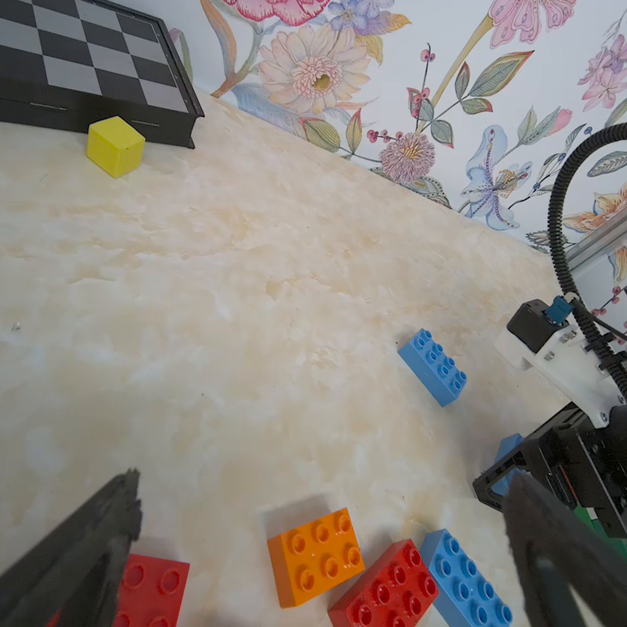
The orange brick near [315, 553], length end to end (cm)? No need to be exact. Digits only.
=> 5
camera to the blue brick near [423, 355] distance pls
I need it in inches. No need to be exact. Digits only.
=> 14
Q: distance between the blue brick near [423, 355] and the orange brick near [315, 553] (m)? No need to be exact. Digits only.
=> 0.19
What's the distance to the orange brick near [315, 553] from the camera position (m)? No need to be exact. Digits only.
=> 0.21
